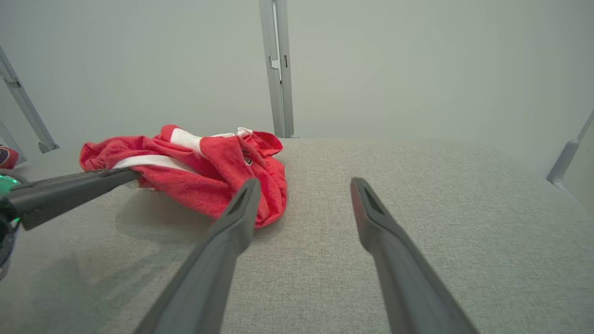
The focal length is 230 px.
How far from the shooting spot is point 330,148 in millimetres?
435

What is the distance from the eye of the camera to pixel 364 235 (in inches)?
3.44

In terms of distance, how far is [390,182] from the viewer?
32.9cm

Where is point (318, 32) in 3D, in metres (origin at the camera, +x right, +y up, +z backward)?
(0.063, 0.390, -0.658)

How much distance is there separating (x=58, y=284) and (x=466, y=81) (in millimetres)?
957

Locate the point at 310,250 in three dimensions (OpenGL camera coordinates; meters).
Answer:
(0.014, -0.086, -0.234)

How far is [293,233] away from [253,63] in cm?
61.7

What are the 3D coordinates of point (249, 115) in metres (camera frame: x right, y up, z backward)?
(-0.163, 0.177, -0.794)

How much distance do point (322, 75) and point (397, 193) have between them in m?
0.53

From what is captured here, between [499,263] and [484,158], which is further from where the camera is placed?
[484,158]

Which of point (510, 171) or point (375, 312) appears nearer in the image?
point (375, 312)

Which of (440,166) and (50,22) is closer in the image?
(440,166)

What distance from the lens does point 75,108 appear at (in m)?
0.84

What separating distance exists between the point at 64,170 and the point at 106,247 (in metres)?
0.28

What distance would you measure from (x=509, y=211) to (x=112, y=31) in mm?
1063

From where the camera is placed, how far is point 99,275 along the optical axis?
22.2 cm

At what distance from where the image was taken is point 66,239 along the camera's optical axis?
26.2 cm

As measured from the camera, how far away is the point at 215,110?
0.80 metres

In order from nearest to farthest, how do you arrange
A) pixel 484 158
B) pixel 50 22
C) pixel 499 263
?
pixel 499 263 → pixel 484 158 → pixel 50 22

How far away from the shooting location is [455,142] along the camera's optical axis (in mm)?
458

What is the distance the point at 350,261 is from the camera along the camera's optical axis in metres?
0.22

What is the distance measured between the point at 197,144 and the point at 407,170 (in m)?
0.30

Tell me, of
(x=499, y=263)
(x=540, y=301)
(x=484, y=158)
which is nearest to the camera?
(x=540, y=301)
